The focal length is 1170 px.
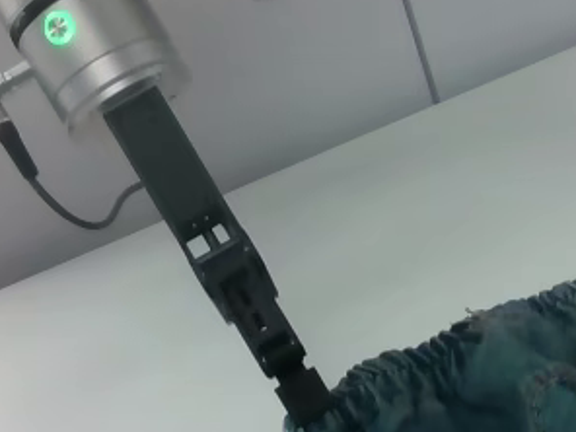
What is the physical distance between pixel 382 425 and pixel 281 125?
40.4 cm

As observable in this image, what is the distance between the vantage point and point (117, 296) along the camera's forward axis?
75.9 centimetres

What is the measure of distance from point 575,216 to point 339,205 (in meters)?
0.182

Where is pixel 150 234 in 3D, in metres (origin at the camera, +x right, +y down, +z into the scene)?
(-0.096, 0.013, 0.840)

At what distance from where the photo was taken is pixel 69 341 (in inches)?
28.44

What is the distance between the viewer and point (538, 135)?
29.44 inches

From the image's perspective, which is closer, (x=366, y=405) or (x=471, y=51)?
(x=366, y=405)

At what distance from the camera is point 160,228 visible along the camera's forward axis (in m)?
0.841

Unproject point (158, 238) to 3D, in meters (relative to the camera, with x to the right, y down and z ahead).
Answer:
(-0.090, 0.016, 0.826)

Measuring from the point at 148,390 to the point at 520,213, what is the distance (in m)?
0.227

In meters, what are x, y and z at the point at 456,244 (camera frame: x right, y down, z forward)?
(0.093, 0.015, 0.649)

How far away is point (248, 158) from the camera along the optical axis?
86.2 centimetres

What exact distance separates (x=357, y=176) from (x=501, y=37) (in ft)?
0.536

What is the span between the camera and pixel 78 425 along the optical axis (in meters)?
0.620

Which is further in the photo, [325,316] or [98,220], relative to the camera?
[98,220]

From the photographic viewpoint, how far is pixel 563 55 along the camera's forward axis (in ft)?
2.835

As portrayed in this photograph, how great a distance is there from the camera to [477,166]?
2.419 feet

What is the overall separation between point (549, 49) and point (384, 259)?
0.296 m

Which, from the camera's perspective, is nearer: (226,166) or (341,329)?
(341,329)

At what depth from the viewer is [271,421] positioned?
1.810 ft

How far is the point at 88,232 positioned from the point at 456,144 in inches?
10.75
